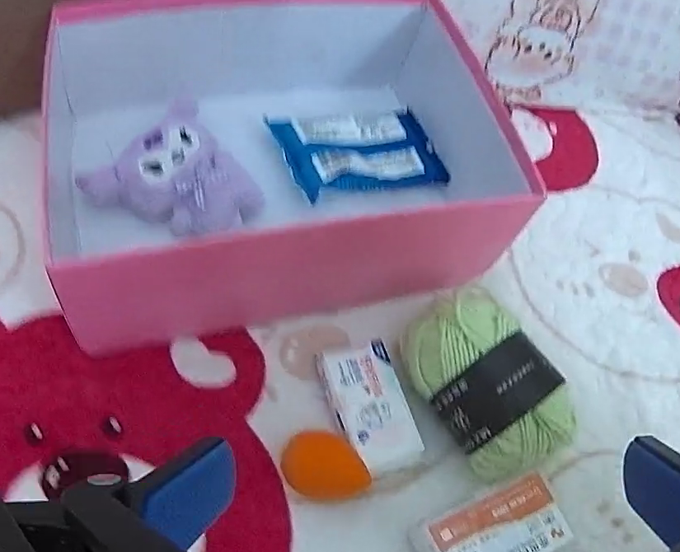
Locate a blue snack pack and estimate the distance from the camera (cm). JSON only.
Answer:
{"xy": [356, 162], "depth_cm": 44.3}

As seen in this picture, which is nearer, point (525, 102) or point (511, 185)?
point (511, 185)

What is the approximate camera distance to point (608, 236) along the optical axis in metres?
0.497

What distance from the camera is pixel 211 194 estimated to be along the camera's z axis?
0.398 m

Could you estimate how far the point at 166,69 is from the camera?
0.436 m

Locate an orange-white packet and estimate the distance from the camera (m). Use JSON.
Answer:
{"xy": [496, 537], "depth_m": 0.321}

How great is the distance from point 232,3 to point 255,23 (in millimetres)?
27

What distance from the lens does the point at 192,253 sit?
29.6 cm

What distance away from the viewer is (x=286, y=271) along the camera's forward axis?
1.119 ft

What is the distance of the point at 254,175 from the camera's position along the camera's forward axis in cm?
44.7

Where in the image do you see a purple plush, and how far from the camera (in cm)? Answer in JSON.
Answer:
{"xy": [175, 179], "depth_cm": 39.5}

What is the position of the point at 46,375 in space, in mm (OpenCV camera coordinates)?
(-184, 59, 348)

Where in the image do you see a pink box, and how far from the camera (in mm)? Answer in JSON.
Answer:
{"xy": [286, 278], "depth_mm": 350}

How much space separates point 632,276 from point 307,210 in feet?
0.909

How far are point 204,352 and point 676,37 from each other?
530 mm

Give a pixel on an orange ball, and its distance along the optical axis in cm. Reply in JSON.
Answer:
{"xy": [323, 463], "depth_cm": 33.3}

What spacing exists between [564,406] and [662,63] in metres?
0.414

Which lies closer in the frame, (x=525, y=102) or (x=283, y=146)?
(x=283, y=146)

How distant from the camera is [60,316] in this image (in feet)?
1.211

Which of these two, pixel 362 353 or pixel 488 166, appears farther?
pixel 488 166

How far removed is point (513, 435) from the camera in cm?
33.2

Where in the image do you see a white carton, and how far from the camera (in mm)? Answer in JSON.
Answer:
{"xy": [368, 405], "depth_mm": 367}

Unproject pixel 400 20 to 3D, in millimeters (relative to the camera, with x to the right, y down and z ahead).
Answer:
(44, -203, 457)
